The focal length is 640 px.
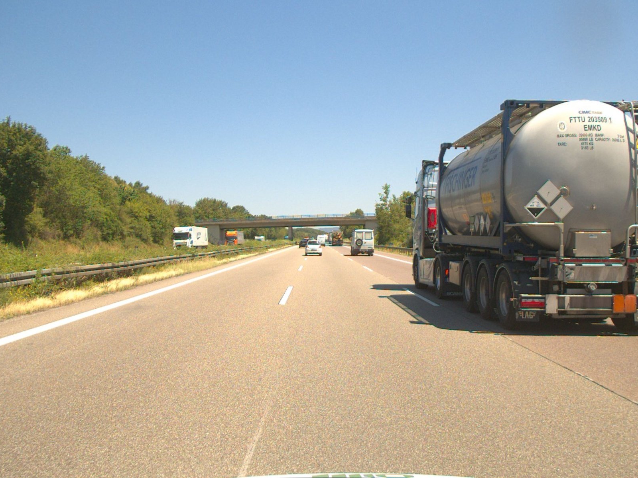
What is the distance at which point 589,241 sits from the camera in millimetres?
9573

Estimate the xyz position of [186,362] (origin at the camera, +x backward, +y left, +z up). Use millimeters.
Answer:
(-8288, 1692, -1505)

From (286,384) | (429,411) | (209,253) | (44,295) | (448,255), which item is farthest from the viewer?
(209,253)

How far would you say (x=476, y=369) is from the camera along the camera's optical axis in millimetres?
7968

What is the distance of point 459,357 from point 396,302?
7.82 m

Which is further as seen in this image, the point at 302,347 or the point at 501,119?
the point at 501,119

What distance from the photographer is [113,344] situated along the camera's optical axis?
973 centimetres

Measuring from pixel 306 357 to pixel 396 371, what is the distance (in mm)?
1409

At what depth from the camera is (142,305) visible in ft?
50.9

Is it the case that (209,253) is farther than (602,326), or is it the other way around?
(209,253)

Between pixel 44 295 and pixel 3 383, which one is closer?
pixel 3 383

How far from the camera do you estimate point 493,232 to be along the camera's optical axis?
12244mm

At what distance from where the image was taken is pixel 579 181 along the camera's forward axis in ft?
31.4

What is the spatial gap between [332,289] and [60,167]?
63.2 m

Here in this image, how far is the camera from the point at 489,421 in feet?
18.4

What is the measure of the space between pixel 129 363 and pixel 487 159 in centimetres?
795

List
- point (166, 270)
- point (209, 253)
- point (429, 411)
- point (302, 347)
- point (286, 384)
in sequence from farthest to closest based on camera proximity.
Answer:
point (209, 253) > point (166, 270) > point (302, 347) > point (286, 384) > point (429, 411)

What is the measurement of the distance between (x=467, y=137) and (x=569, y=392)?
9812mm

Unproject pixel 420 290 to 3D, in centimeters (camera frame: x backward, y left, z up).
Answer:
(-2022, -320, -155)

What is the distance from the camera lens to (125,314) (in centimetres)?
1377

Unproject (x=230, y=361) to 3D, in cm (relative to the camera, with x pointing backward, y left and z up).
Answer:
(-827, 113, -150)

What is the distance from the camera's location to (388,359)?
8529 mm

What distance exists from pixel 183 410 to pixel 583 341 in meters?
6.86
